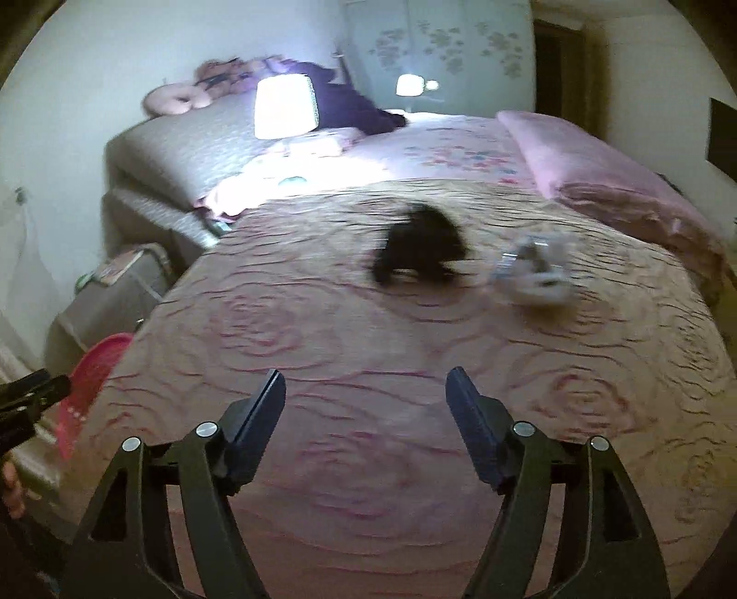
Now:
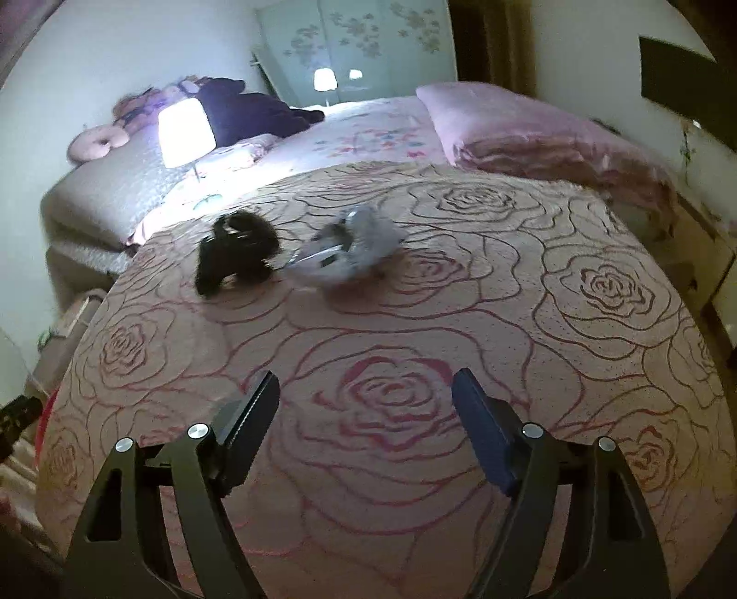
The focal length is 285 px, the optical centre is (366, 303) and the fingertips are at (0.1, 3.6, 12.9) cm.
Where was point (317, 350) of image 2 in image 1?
[529, 362]
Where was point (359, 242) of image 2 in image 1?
[560, 272]
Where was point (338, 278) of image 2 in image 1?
[555, 302]
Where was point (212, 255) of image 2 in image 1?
[408, 244]
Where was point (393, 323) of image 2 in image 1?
[575, 347]
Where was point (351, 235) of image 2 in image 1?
[545, 263]
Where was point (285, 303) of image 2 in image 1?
[487, 312]
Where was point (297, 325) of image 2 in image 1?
[504, 336]
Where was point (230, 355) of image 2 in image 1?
[433, 355]
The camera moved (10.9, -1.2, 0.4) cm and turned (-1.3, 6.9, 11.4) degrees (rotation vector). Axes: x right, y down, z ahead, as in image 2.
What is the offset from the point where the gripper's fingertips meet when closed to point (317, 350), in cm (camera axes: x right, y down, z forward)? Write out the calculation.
In image 1: (529, 362)
Lens distortion: too large to triangulate
Depth by eye ≈ 15.7 cm
Right of the camera = (x − centre x) × depth ÷ focal length = (317 − 366) × 15.7 ÷ 285 = -2.7 cm
Down from the camera = (y − centre y) × depth ÷ focal length = (350 − 303) × 15.7 ÷ 285 = 2.6 cm
From the fingertips = (right, down, depth) − fingertips = (-2.7, 2.6, 15.7) − (0.1, 3.6, 12.9) = (-2.8, -1.0, 2.8) cm
Between the fingers? no
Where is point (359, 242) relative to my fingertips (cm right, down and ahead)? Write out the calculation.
In image 1: (560, 272)
Lens distortion: too large to triangulate
Depth by eye ≈ 17.2 cm
Right of the camera = (x − centre x) × depth ÷ focal length = (359 − 366) × 17.2 ÷ 285 = -0.4 cm
Down from the camera = (y − centre y) × depth ÷ focal length = (242 − 303) × 17.2 ÷ 285 = -3.7 cm
From the fingertips = (right, down, depth) − fingertips = (-0.4, -3.7, 17.2) − (0.1, 3.6, 12.9) = (-0.5, -7.3, 4.3) cm
Between the fingers? no
